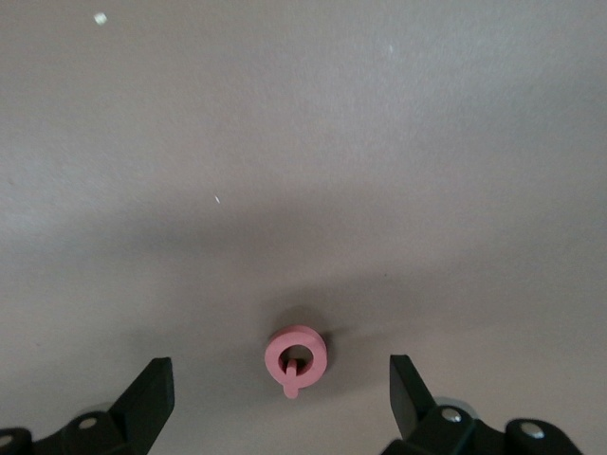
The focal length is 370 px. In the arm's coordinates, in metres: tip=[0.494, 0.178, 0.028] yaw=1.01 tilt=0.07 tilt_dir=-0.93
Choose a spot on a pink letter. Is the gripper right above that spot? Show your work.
Pink letter: at (296, 356)
Spot straight below the gripper: (285, 335)
Gap right in the image ≈ 0.006 m
Gap up in the image ≈ -0.017 m
Image right, in the arm's axes = (cos(yaw), sin(yaw)) = (cos(1.01), sin(1.01)) = (0.532, 0.847)
Image up, in the arm's axes = (-sin(yaw), cos(yaw)) = (-0.847, 0.532)
Move = gap right × image right + gap up × image up = 0.006 × (0.532, 0.847) + (-0.017) × (-0.847, 0.532) = (0.018, -0.004) m
Goal = tip + move = (0.494, 0.178) + (0.018, -0.004) = (0.512, 0.174) m
Distance to move = √(0.018² + (-0.004)²) = 0.018 m
Lined up (within 0.02 m)? 0.018 < 0.02, so yes
